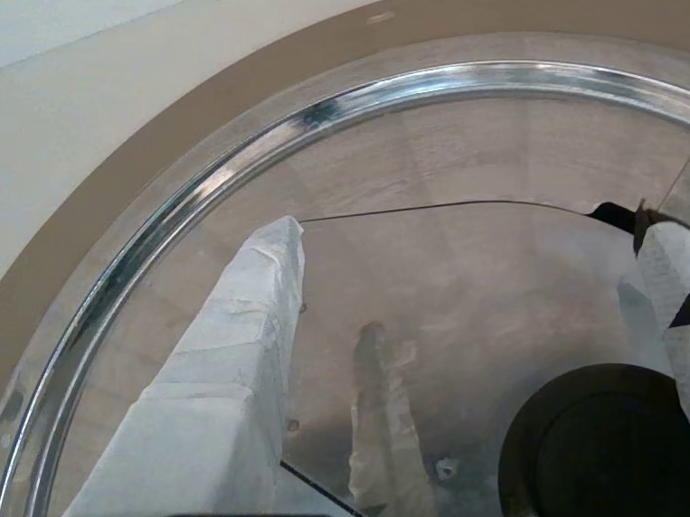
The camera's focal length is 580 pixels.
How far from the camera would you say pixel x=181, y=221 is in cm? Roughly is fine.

Maybe 19 cm.

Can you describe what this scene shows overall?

A close-up view shows a large round object with a shiny metal rim and a smooth, reflective surface inside it. Two white-wrapped gripper fingers reach in from the left and right, and a dark round piece sits at the lower right. Beyond the rim are a brownish band and a pale surface.

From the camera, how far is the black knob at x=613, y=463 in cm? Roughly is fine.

It's roughly 10 cm from the lens.

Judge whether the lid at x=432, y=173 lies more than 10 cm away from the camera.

Yes.

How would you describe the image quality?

Slightly soft, with muted colours and reflections.

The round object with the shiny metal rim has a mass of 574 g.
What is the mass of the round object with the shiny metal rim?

Its mass is 574 g.

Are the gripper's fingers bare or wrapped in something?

They are wrapped in a white, tape-like covering.

